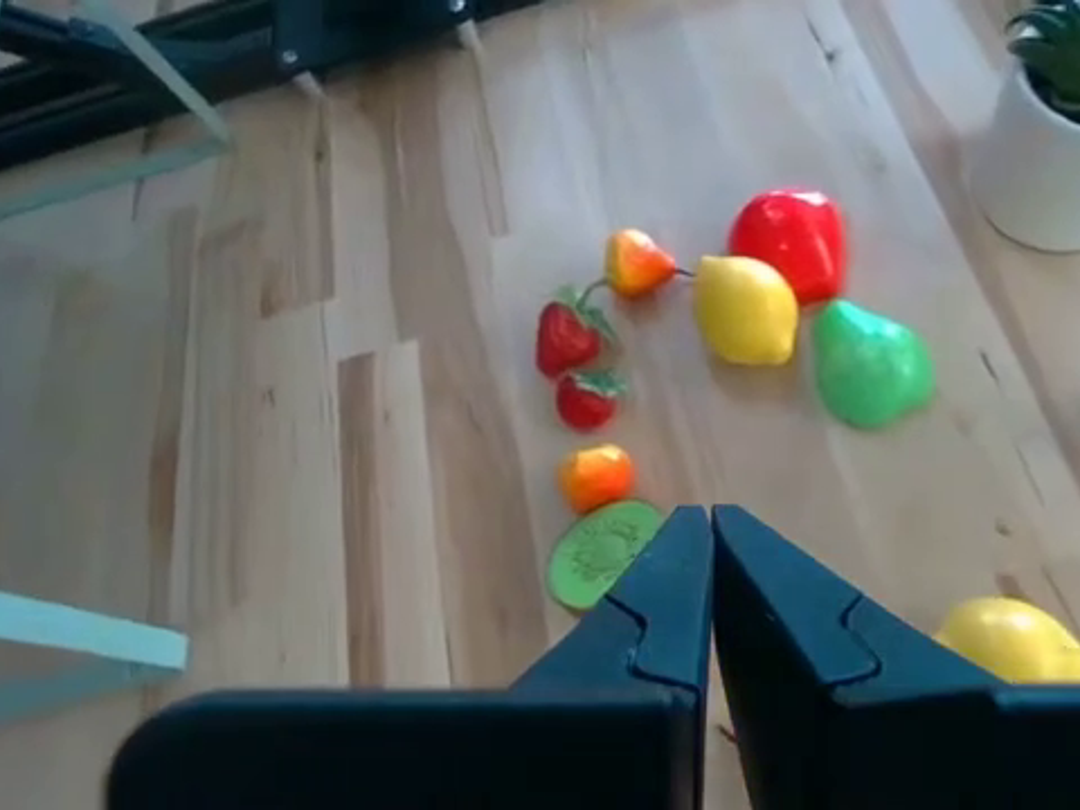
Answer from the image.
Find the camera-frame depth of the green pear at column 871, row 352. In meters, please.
About 0.31 meters.
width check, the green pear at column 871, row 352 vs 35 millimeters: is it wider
Yes
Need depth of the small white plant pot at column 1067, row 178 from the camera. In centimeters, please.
It's roughly 29 centimeters from the lens.
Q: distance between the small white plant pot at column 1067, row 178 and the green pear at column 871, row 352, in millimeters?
Approximately 102 millimeters.
